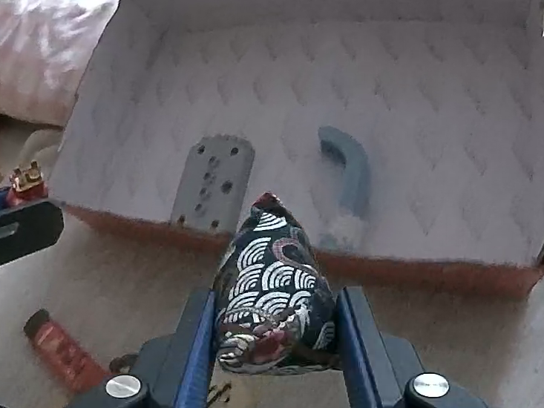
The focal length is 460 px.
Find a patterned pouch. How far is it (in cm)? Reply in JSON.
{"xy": [273, 322], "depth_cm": 10.3}
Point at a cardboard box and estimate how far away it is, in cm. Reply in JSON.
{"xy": [405, 31], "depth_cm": 27.1}
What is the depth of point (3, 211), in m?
0.15
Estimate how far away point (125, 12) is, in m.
0.31
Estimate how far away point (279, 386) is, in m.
0.19
